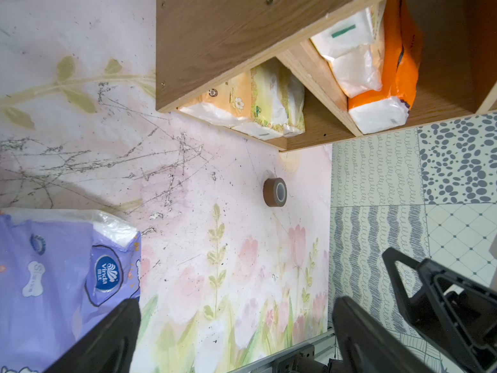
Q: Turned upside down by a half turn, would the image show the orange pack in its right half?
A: no
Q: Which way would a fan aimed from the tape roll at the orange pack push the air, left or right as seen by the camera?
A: right
